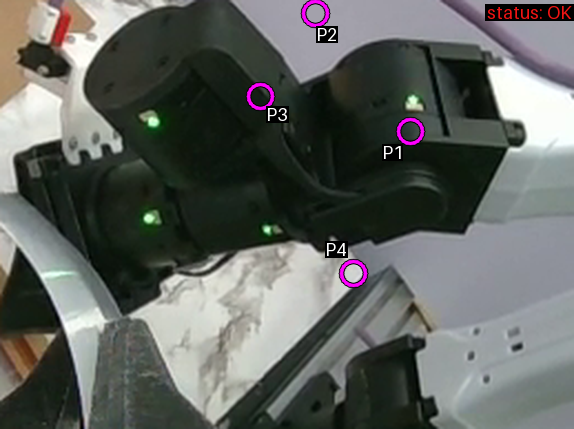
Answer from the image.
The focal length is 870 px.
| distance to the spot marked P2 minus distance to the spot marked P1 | 502 mm |
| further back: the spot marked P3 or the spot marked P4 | the spot marked P4 |
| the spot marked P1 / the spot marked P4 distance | 530 mm |
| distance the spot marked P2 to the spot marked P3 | 535 mm |
